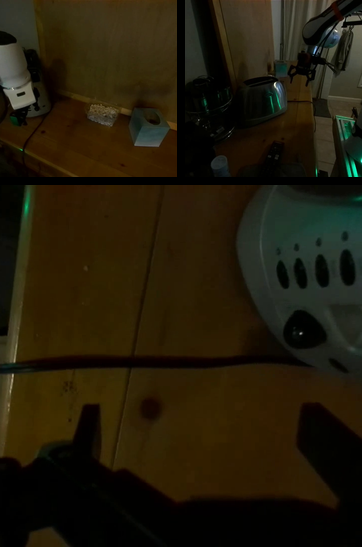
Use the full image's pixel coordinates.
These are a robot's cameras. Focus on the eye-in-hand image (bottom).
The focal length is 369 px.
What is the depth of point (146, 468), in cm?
28.6
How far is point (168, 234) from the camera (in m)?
0.251
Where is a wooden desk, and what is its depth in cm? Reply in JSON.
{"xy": [80, 310], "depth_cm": 25.0}
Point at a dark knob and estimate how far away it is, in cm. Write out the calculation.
Pixel: (305, 330)
Edge pixels: (287, 320), (318, 345)
Size in the image = sqrt((318 - 287)^2 + (345 - 320)^2) = 40 px
Actual size ≈ 2.3 cm
Depth = focal length * actual size / size in the image = 369 * 2.3 / 40 = 21.2 cm
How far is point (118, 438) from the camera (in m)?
0.276
